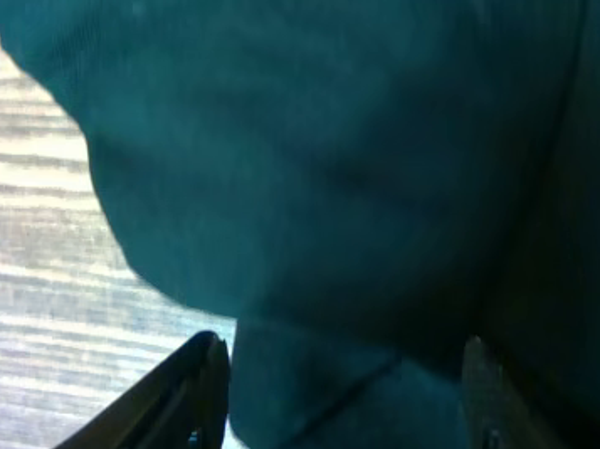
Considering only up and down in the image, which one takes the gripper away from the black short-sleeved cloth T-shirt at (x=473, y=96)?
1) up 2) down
2)
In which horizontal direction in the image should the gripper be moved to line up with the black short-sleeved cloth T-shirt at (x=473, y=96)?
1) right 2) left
1)
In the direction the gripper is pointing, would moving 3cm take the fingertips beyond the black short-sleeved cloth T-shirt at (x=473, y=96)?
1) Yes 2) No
2)
